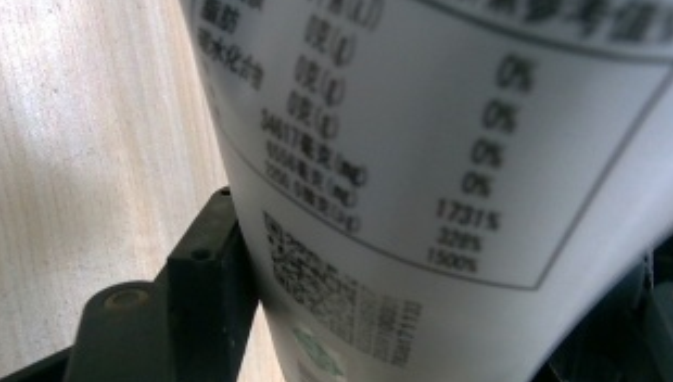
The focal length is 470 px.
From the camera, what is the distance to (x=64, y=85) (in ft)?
0.50

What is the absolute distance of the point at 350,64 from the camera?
4.6 cm

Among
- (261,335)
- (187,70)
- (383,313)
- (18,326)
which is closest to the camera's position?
(383,313)

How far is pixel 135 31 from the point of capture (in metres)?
0.17

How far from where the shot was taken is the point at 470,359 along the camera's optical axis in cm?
6.5

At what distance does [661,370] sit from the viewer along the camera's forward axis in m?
0.06

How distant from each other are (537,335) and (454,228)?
0.073 ft

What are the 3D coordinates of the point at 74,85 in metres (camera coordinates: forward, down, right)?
(0.155, -0.035, -0.087)

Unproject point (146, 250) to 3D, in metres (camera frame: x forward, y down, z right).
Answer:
(0.176, 0.022, -0.071)

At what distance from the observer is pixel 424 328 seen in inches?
2.46

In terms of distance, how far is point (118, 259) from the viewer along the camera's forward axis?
16.7 cm

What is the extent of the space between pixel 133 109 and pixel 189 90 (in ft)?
0.09

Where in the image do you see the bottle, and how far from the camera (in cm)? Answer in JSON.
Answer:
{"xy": [443, 142], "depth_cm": 4.6}

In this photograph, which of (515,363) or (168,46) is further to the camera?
(168,46)

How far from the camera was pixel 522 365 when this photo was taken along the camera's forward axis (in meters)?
0.07

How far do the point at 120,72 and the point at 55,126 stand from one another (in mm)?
31

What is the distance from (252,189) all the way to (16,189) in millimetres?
114

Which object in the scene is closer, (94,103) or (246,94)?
(246,94)
